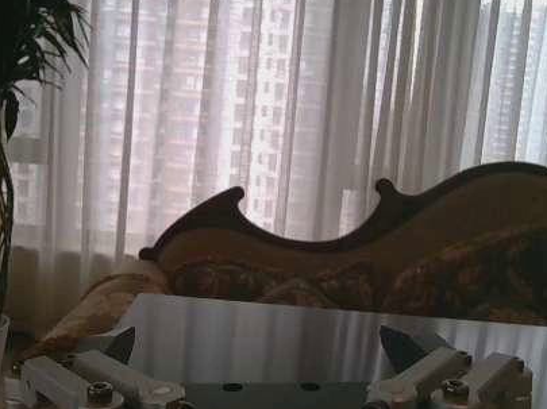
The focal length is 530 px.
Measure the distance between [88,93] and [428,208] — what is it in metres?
1.596

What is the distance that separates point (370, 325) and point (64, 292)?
7.130 feet

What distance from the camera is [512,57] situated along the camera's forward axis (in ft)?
8.661

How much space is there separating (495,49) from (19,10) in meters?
2.109

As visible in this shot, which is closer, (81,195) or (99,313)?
(99,313)

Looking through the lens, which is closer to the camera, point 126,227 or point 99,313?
point 99,313

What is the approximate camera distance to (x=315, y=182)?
8.449 ft

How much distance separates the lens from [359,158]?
8.527 feet

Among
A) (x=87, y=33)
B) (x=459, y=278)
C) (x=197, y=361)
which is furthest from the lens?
(x=87, y=33)

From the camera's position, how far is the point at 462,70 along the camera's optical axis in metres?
2.630

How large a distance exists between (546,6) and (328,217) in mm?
1435

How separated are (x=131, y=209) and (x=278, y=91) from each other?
0.896 m

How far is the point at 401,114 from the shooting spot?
8.558 feet

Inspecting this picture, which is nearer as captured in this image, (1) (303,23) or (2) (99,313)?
(2) (99,313)

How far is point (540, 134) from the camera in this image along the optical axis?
2675 millimetres

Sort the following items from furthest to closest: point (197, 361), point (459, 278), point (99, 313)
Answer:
point (459, 278) > point (99, 313) > point (197, 361)

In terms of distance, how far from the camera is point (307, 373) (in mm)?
520

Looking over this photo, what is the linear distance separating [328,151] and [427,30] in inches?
29.04

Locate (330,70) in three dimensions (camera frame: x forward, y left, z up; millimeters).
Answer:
(2529, -259, 625)

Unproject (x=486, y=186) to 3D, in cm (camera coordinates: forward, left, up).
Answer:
(202.0, -77.8, 6.3)

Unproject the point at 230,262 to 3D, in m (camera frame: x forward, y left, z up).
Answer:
(1.775, 0.148, -0.195)

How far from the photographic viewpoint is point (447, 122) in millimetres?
2637

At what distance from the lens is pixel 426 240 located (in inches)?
77.80
